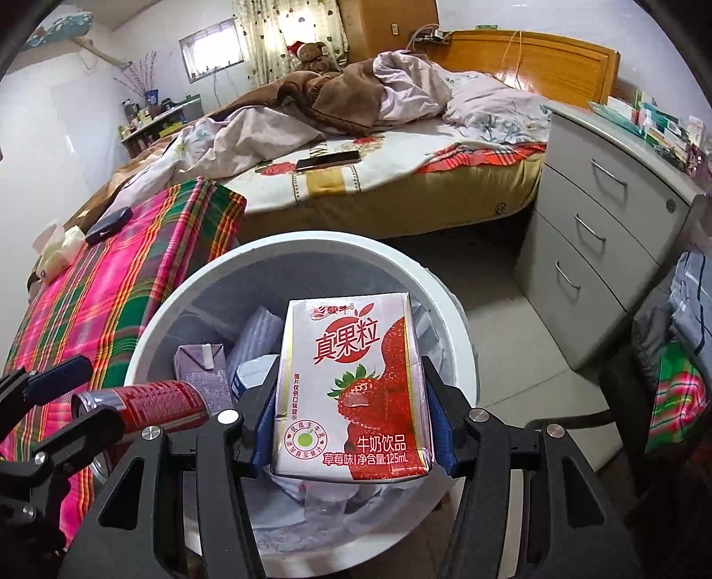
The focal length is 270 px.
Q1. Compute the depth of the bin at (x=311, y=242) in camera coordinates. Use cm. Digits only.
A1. 22

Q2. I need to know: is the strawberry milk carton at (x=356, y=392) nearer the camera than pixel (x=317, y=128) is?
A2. Yes.

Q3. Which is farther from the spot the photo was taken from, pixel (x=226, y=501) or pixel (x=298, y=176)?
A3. pixel (x=298, y=176)

